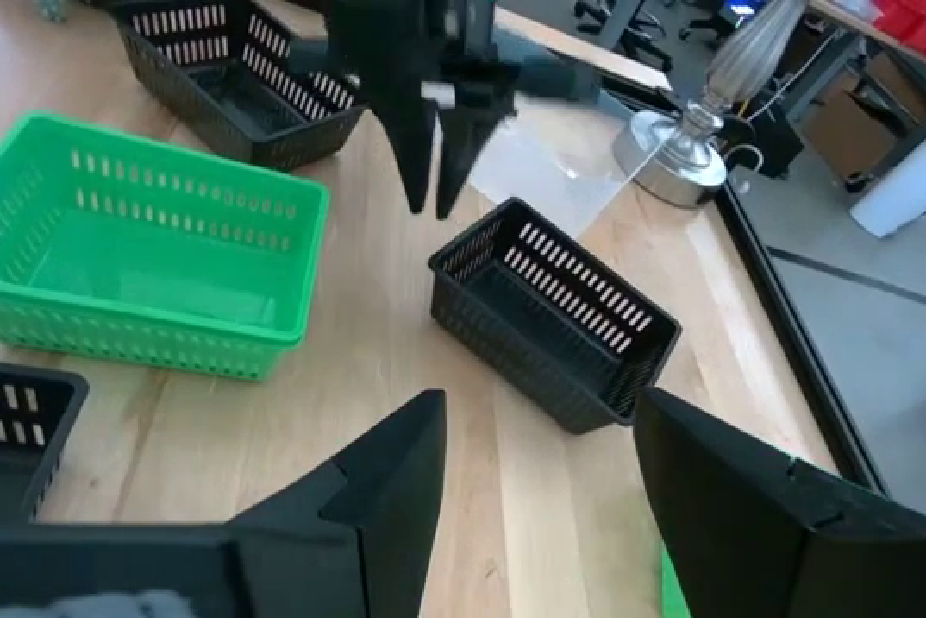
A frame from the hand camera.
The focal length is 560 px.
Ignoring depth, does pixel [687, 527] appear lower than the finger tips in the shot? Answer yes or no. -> yes
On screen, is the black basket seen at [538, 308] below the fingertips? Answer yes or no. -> no
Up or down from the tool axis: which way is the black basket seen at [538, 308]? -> down
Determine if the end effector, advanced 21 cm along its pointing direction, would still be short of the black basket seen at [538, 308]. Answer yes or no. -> yes
